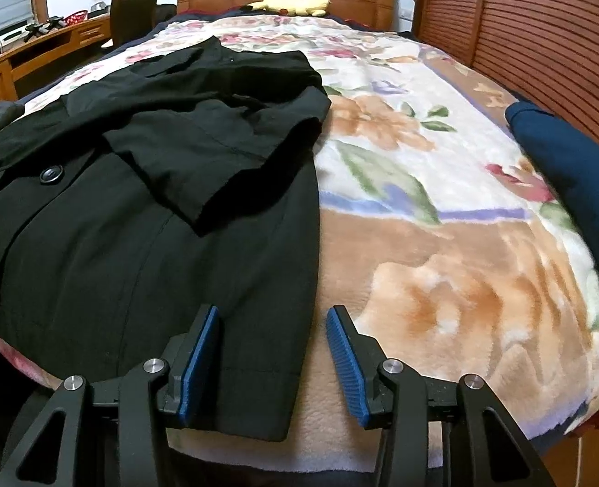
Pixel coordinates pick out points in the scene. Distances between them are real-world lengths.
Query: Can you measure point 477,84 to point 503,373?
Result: 52.3cm
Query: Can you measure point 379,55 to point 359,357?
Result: 64.7cm
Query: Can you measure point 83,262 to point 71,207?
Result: 4.8cm
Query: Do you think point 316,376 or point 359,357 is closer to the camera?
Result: Point 359,357
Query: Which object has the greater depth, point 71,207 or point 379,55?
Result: Point 379,55
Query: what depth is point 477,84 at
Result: 41.0cm
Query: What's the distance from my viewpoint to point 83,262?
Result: 11.5cm
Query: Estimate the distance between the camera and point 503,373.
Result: 10.3cm
